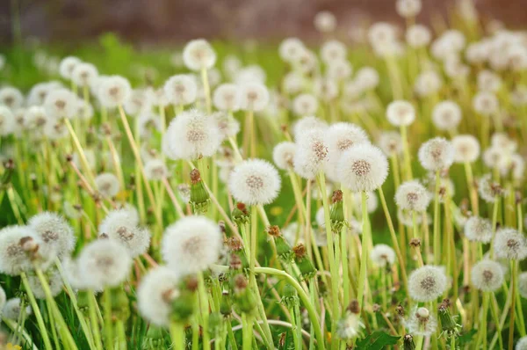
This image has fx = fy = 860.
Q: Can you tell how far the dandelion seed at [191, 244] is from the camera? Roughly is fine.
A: The z-distance from the camera to the dandelion seed at [191, 244] is 618 millimetres.
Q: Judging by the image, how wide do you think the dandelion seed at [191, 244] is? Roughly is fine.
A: The dandelion seed at [191, 244] is approximately 45 millimetres in width.
